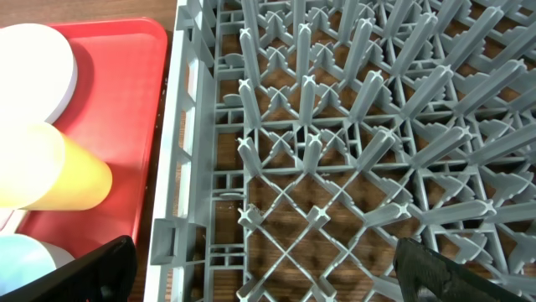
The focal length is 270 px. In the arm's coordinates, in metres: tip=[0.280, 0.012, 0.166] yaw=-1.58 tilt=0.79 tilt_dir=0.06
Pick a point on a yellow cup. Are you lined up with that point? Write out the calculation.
Yellow cup: pixel (48, 156)
Spot straight below the gripper: (278, 250)
Error right in the picture ≈ -0.213 m
Error up in the picture ≈ 0.080 m
Picture right, in the arm's axes = (cos(yaw), sin(yaw)) = (cos(-1.58), sin(-1.58)) = (-0.009, -1.000)
Picture up, in the arm's axes = (-sin(yaw), cos(yaw)) = (1.000, -0.009)
Move = error right × picture right + error up × picture up = -0.213 × (-0.009, -1.000) + 0.080 × (1.000, -0.009) = (0.082, 0.212) m
Goal = tip + move = (0.280, 0.012) + (0.082, 0.212) = (0.362, 0.224) m
Length of the move = √(0.082² + 0.212²) = 0.227 m
Lined up (within 0.02 m)? 0.227 ≥ 0.02, so no
